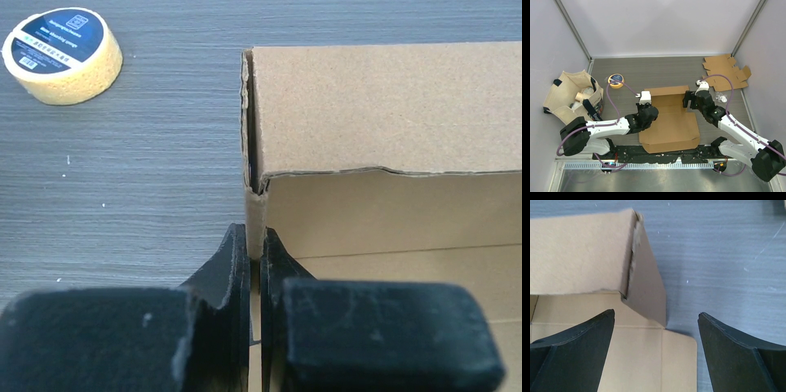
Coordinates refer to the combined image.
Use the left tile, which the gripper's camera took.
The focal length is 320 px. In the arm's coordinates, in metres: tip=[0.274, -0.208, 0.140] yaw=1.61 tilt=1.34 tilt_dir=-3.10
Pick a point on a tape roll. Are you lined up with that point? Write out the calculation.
Tape roll: pixel (63, 54)
Going straight down, the gripper lands at: (254, 237)
Gap right in the picture: about -0.193 m
Gap up in the picture: about 0.222 m
Picture right, in the arm's axes = (cos(yaw), sin(yaw)) = (cos(1.61), sin(1.61)) = (-0.039, 0.999)
Picture up, in the arm's axes = (-sin(yaw), cos(yaw)) = (-0.999, -0.039)
Move = gap right * picture right + gap up * picture up = -0.193 * (-0.039, 0.999) + 0.222 * (-0.999, -0.039) = (-0.214, -0.201) m
Goal = tip + move = (0.274, -0.208) + (-0.214, -0.201) = (0.060, -0.409) m
Length of the move = sqrt((-0.214)^2 + (-0.201)^2) = 0.294 m
Lined up (within 0.02 m)? 0.294 >= 0.02, so no
